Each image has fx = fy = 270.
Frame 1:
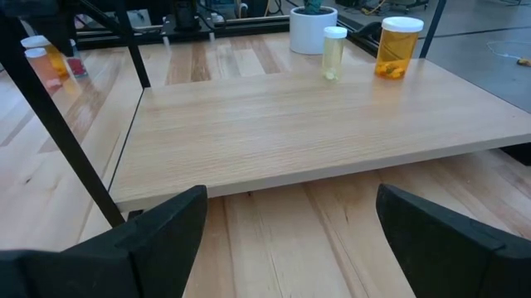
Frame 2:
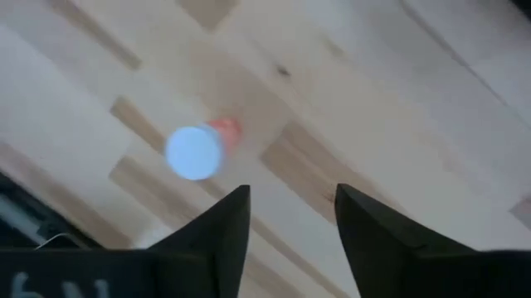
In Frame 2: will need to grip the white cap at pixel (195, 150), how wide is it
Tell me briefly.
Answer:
I'd put it at 28 mm.
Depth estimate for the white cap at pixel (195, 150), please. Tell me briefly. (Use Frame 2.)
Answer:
Close to 125 mm.
